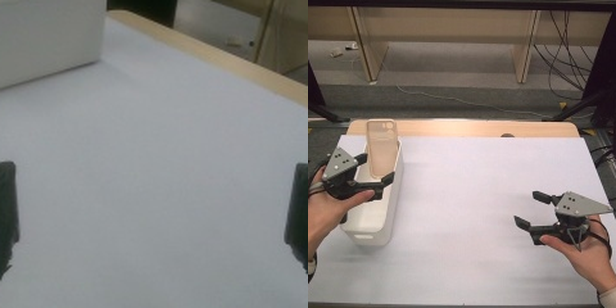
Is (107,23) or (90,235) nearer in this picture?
(90,235)

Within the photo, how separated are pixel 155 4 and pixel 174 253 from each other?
53.01 inches

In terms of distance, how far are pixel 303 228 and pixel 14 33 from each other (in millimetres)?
346

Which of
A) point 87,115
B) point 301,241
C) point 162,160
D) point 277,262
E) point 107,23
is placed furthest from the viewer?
point 107,23

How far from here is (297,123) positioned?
39.5cm

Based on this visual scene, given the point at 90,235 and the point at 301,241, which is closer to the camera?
the point at 301,241

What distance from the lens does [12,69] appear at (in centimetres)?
38.1

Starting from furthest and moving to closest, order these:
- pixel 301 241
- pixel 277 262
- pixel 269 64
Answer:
pixel 269 64 → pixel 277 262 → pixel 301 241

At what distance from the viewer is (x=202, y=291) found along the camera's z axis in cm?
22.7

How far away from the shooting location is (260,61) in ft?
6.47

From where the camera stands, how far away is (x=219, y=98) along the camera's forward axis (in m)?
0.42

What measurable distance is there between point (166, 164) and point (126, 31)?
30.6 centimetres

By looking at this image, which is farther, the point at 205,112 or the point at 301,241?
the point at 205,112

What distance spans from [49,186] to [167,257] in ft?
0.35

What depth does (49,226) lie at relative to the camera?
253mm

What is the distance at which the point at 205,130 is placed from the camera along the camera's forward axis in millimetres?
369

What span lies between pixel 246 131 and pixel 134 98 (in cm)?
12.0

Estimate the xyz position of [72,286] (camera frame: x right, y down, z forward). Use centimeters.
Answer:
(-4.9, 7.9, 21.9)

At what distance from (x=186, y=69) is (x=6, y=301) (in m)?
0.35

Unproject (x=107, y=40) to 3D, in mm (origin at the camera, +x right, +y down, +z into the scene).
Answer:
(-66, -159, 522)

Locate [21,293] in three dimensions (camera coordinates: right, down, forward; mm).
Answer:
(-78, 82, 212)

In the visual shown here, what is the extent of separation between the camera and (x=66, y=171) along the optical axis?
29.9 centimetres

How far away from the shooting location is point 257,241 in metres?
0.26
